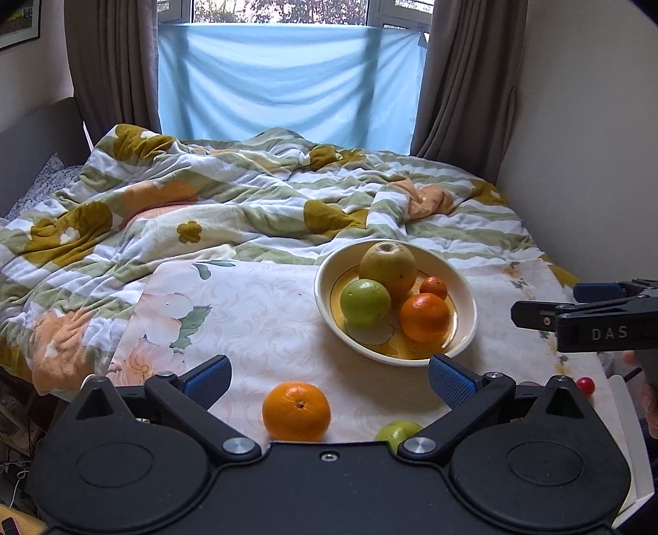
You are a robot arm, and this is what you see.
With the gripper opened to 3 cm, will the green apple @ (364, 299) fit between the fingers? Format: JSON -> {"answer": false}
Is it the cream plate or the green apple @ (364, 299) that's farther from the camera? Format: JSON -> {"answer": "cream plate"}
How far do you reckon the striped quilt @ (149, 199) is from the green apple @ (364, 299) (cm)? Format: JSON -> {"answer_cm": 73.6}
